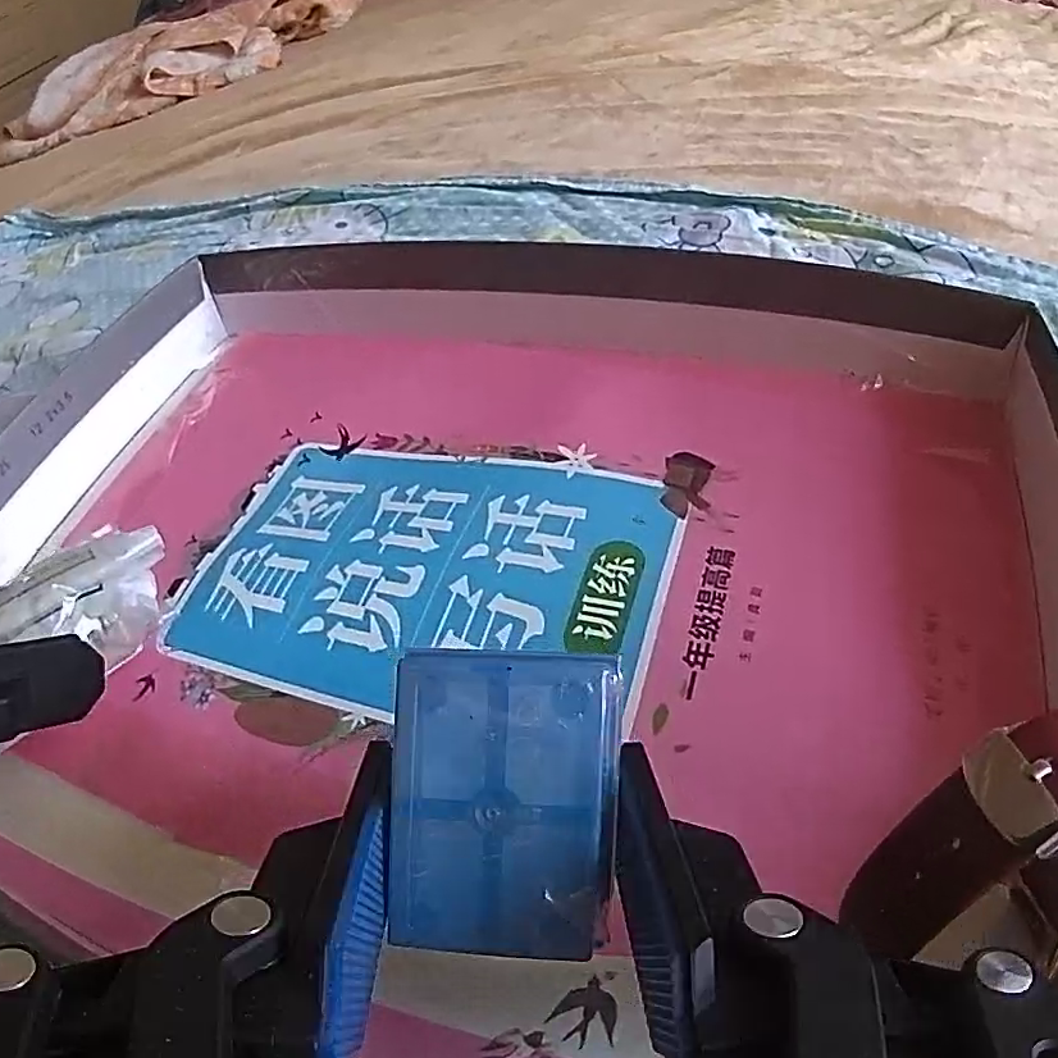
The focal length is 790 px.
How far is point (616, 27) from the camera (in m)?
0.61
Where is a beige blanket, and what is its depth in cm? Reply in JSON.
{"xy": [639, 76], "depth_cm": 46.8}
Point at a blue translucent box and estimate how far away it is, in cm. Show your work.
Pixel: (497, 807)
Edges: (393, 797), (611, 810)
Apparent size = sqrt((611 - 393)**2 + (810 - 797)**2) = 218 px
True size ~ 2.8 cm
Distance = focal length * true size / apparent size = 790 * 2.8 / 218 = 10.1 cm
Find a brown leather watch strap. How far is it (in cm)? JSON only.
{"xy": [1024, 821], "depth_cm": 6.6}
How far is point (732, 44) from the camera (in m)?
0.52
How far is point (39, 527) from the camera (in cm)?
22.9
